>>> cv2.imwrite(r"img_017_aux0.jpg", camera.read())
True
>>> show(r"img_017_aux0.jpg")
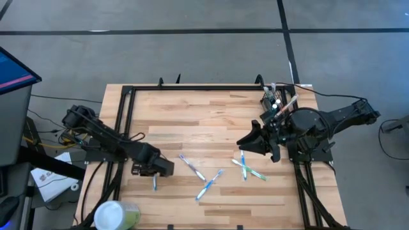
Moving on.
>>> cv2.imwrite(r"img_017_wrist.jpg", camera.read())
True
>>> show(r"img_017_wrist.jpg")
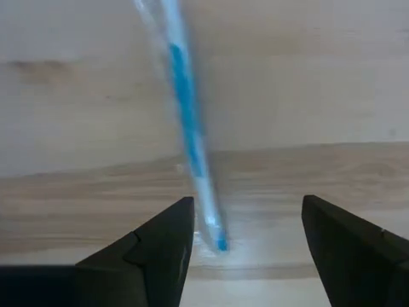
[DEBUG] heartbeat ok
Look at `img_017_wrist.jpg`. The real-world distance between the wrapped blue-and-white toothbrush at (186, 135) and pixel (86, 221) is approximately 8.6cm.
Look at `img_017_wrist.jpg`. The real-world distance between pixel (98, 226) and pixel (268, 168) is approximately 10.8cm.
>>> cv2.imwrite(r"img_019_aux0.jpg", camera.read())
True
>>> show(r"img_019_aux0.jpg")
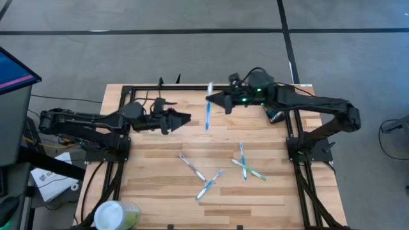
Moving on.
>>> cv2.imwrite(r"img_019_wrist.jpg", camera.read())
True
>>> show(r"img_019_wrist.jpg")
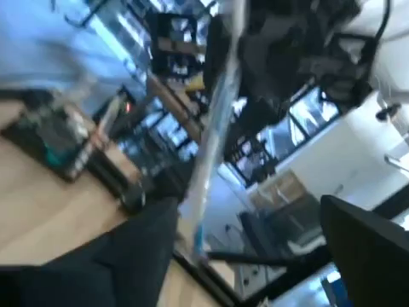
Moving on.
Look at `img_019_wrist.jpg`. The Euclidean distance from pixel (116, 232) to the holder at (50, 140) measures 50.6cm.
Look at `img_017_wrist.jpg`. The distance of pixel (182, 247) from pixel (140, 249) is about 2.3cm.
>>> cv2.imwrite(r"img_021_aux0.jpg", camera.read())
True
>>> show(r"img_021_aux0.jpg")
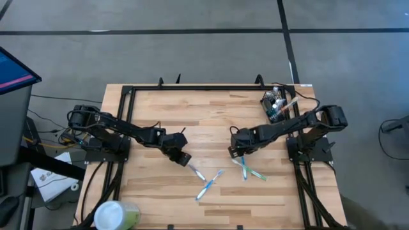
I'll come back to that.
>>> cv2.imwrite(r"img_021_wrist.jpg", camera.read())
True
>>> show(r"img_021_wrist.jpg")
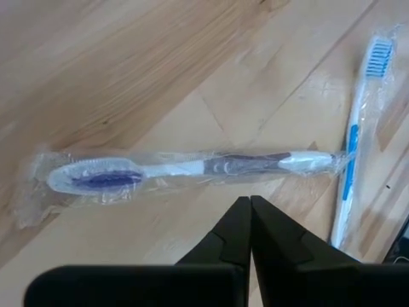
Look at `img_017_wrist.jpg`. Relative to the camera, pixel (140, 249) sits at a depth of 6.5cm.
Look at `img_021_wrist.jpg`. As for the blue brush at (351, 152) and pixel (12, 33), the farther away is the blue brush at (351, 152).
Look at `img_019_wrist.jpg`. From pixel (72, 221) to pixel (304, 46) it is 48.1cm.
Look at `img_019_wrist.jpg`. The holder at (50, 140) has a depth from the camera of 51.3cm.
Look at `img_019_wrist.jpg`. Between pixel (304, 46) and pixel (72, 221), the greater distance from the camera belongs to pixel (72, 221).
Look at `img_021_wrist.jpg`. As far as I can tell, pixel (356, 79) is 20.2cm from the camera.
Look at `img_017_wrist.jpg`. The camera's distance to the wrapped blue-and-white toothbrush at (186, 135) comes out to 13.8cm.
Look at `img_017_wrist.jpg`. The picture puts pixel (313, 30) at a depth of 11.1cm.
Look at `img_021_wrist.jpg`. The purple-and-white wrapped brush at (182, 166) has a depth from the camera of 12.9cm.
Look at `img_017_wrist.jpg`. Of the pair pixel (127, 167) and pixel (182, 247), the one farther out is pixel (127, 167).
